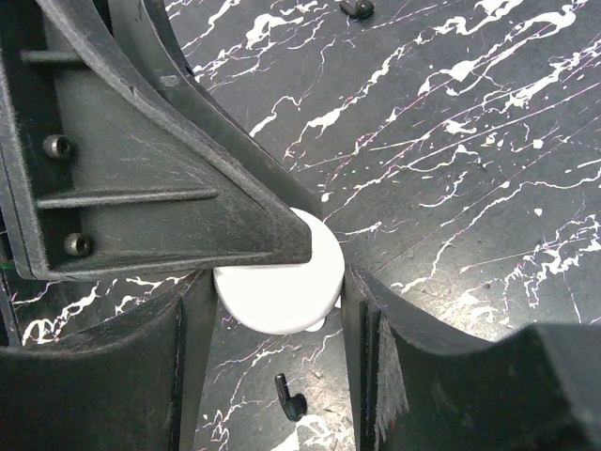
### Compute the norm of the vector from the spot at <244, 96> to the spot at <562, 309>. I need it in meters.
0.295 meters

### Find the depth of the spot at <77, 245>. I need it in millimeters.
114 millimeters

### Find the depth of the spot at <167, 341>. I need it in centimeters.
8.7 centimeters

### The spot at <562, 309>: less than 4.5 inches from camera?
no

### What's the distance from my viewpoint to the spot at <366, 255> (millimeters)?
268 millimeters

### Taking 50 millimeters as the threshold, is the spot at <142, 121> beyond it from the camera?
yes

